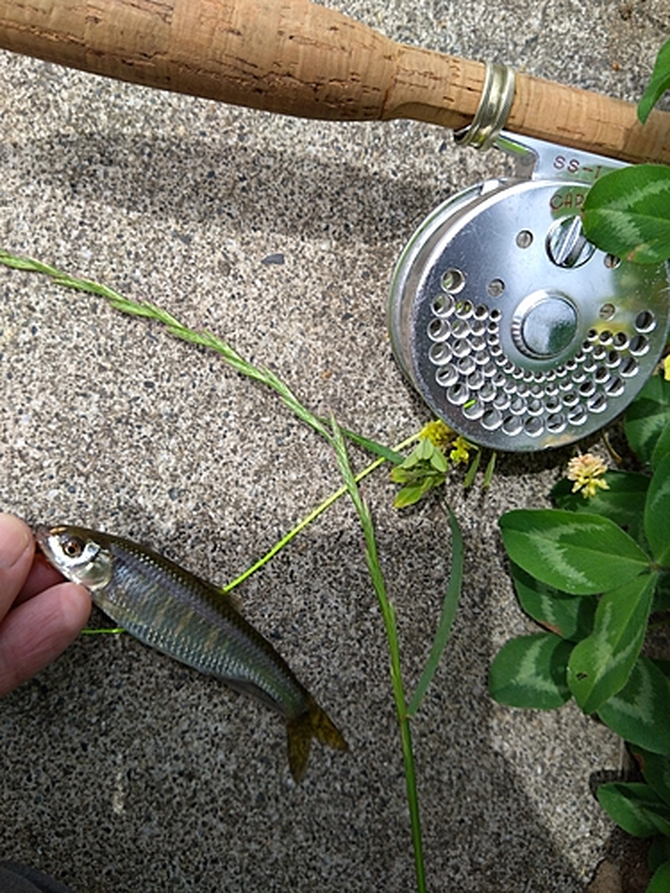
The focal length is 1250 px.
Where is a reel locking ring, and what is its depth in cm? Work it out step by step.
Pixel: (490, 109)
Endpoints: (474, 147), (506, 66)
Apparent size = sqrt((506 - 474)^2 + (147 - 66)^2) = 87 px
Physical size ≈ 2.0 cm
Distance = focal length * physical size / apparent size = 1250 * 2.0 / 87 = 28.7 cm
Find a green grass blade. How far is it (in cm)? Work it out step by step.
Pixel: (443, 617)
Endpoints: (415, 715), (454, 515)
Apparent size = sqrt((454 - 415)^2 + (715 - 515)^2) = 204 px
Physical size ≈ 5.4 cm
Distance = focal length * physical size / apparent size = 1250 * 5.4 / 204 = 33.1 cm
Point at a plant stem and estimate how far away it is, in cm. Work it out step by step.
Pixel: (313, 515)
Endpoints: (224, 592), (415, 434)
Apparent size = sqrt((415 - 224)^2 + (592 - 434)^2) = 248 px
Physical size ≈ 6.9 cm
Distance = focal length * physical size / apparent size = 1250 * 6.9 / 248 = 34.8 cm
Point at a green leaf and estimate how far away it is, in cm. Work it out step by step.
Pixel: (572, 549)
Endpoints: (501, 529), (647, 568)
Apparent size = sqrt((647 - 501)^2 + (568 - 529)^2) = 151 px
Physical size ≈ 3.9 cm
Distance = focal length * physical size / apparent size = 1250 * 3.9 / 151 = 32.3 cm
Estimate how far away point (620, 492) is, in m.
0.344
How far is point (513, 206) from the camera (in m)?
0.308
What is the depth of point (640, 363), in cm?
33.1
